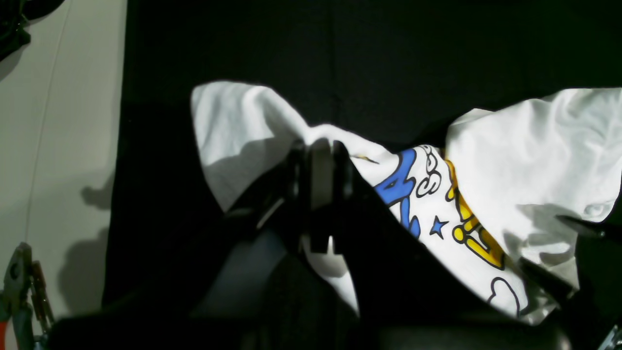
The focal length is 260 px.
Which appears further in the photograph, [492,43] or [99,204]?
[492,43]

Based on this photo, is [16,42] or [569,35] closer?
[16,42]

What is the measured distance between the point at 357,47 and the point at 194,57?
192 mm

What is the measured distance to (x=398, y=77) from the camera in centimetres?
32.3

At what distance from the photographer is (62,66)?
27.4 centimetres

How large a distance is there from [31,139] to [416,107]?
40.5 centimetres

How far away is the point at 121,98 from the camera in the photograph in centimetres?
27.4

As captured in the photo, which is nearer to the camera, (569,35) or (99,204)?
(99,204)

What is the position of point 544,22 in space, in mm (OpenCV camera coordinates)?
(329, -224, 373)

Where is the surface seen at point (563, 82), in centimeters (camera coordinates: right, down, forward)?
(33.6, -13.0, 35.3)

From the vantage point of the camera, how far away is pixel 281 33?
0.316 metres

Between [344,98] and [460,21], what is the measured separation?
8.11 inches

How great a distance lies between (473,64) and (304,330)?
14.71 inches

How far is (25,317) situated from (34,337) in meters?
0.019

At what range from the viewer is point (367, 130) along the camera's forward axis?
11.91 inches

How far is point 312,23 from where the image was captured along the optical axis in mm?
324

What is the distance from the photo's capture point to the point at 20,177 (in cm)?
24.3

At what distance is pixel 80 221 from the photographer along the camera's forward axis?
0.797ft

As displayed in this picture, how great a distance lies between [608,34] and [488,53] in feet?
0.723

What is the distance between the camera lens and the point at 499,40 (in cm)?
35.5

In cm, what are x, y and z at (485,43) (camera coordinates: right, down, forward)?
(22.7, -18.0, 35.1)
